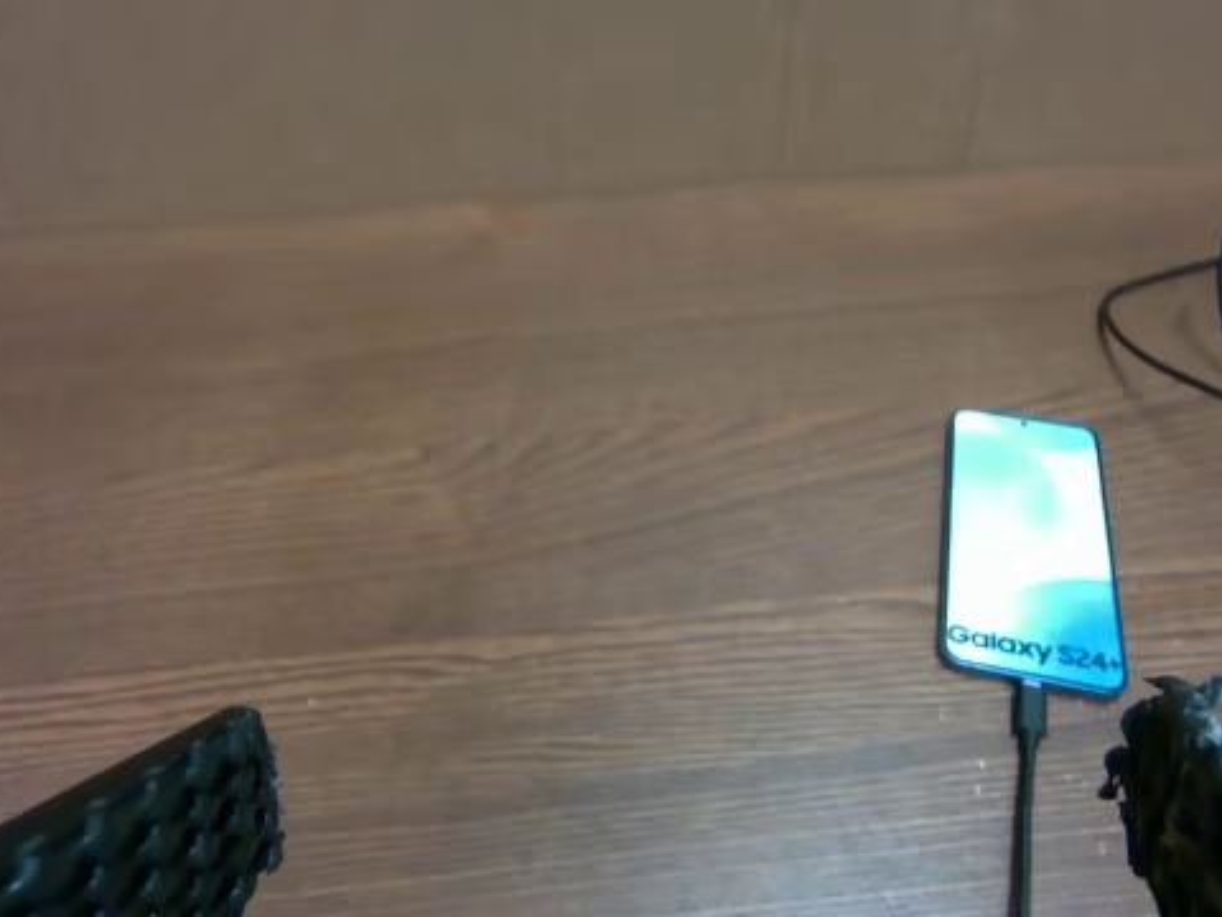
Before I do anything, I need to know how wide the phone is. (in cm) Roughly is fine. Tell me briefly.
Looks like 8 cm.

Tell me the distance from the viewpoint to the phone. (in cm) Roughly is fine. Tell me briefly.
About 38 cm.

